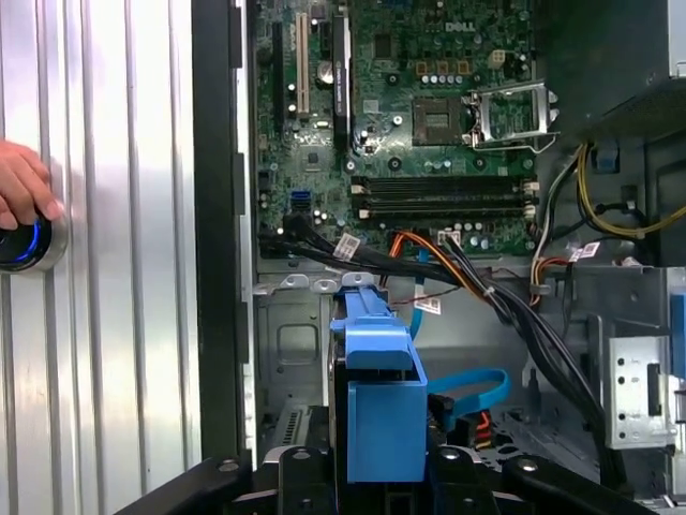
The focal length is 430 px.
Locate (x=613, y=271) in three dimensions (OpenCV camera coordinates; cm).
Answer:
(17.3, 0.6, 26.7)

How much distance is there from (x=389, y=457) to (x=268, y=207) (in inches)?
11.25

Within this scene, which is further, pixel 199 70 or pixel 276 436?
pixel 276 436

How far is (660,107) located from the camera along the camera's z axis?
27.9cm

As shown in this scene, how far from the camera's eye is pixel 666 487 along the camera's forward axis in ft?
0.774

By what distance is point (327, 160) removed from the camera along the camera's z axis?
14.58 inches

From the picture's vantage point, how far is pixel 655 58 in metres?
0.243

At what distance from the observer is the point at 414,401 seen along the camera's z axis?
10.8 centimetres

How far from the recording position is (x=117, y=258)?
0.386 meters

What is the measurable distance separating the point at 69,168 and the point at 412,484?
410 mm

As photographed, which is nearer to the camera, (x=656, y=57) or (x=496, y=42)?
(x=656, y=57)

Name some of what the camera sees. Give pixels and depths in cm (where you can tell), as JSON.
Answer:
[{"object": "blue-lit button", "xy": [24, 245], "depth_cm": 35.1}, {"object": "blue data cable", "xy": [492, 398]}]

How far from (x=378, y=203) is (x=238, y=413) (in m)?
0.209

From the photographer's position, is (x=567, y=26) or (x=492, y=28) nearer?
(x=567, y=26)

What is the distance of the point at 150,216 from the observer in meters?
0.387

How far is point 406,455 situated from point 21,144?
1.452 feet

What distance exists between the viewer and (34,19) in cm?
38.7

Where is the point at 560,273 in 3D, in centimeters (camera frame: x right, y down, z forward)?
(17.2, 0.8, 33.1)
